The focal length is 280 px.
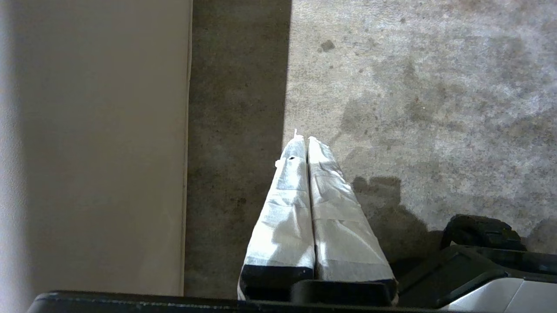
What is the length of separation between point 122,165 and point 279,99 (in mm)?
357

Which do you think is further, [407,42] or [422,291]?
[407,42]

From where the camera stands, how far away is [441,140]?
526 millimetres

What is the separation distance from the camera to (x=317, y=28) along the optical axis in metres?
0.509

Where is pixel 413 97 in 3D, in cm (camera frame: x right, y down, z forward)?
(24.8, -12.0, 51.8)

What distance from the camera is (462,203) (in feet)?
1.769

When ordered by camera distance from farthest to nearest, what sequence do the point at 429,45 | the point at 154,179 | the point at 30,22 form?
the point at 429,45
the point at 154,179
the point at 30,22

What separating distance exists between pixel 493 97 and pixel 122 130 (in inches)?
23.71

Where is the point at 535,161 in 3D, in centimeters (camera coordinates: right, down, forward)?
(48.0, 0.0, 52.4)

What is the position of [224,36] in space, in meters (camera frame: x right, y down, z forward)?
(-0.102, -0.231, 0.516)

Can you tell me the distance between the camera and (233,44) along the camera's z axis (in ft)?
1.697

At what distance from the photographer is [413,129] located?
525 mm

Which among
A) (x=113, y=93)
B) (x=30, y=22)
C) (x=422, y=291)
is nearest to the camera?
(x=30, y=22)

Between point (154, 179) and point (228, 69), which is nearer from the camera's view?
point (154, 179)

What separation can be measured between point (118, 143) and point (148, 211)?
8.6 centimetres

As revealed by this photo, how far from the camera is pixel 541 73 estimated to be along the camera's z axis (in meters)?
0.504

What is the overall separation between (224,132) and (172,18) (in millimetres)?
260

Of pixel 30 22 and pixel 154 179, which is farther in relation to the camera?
pixel 154 179

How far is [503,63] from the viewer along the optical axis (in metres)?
0.504

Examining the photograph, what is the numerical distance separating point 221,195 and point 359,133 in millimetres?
292

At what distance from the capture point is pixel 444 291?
32.0cm

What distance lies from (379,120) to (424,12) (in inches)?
8.07

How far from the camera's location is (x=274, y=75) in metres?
0.522
